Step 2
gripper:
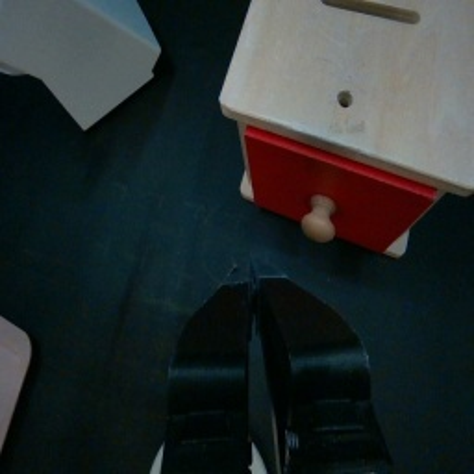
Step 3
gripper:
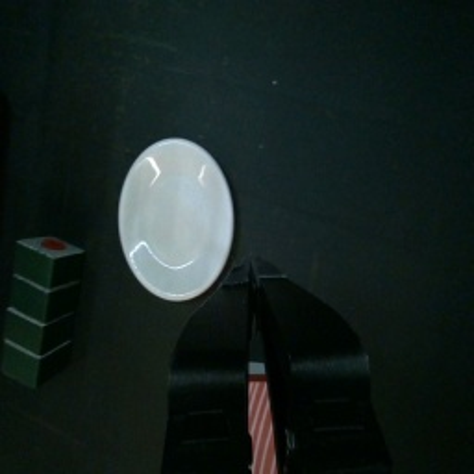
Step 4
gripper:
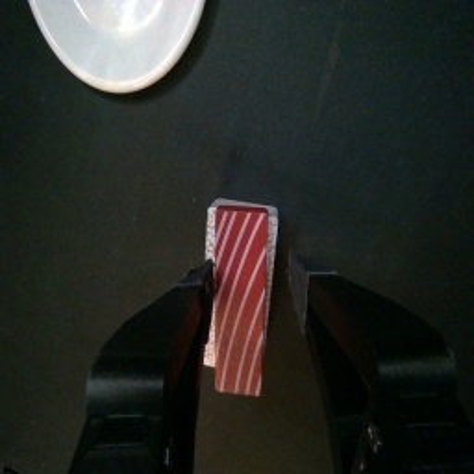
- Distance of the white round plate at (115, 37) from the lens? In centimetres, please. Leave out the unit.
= 14.7
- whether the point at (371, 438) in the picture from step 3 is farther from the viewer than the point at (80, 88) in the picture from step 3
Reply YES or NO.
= NO
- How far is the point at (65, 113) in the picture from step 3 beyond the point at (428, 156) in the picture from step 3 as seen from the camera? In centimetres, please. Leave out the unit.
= 6.7
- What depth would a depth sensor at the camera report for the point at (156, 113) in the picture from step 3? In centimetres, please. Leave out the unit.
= 24.6
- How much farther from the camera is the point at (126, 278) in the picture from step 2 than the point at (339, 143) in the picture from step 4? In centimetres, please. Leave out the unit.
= 13.9
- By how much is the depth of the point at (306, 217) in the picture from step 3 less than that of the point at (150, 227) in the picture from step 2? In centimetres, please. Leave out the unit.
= 7.1
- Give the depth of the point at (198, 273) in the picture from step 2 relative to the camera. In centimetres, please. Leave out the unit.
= 27.0
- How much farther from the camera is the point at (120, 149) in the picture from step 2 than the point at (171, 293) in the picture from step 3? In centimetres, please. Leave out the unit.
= 8.4
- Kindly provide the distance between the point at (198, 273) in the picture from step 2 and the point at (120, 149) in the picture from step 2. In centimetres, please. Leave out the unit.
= 14.5
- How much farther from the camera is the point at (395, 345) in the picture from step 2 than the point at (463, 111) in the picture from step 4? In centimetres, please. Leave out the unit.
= 9.6
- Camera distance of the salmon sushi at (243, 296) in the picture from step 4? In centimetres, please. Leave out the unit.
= 14.0
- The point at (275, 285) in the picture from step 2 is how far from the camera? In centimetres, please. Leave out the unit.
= 10.8
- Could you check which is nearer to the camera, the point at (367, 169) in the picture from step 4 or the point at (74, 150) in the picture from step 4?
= point at (367, 169) in the picture from step 4
